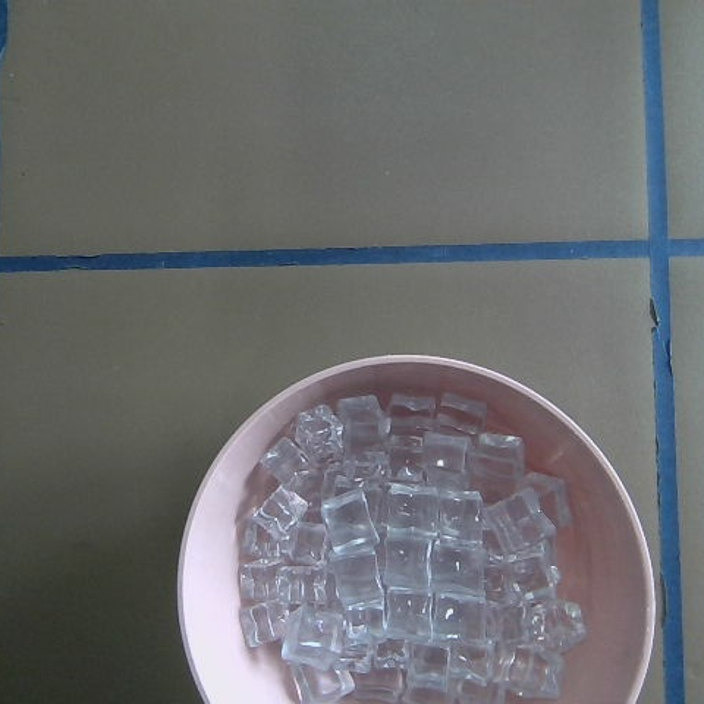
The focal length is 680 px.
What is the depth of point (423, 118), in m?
0.405
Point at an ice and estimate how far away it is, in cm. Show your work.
Position in the image: (346, 517)
Edge pixels: (339, 494), (357, 550)
Size in pixels = sqrt((357 - 339)**2 + (550 - 494)**2) = 59 px
Real size ~ 2.9 cm
Depth = focal length * real size / size in pixels = 680 * 2.9 / 59 = 33.4 cm
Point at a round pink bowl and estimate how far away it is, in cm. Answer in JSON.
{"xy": [602, 550], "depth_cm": 31.5}
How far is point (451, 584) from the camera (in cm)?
32.9
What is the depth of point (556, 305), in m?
0.387
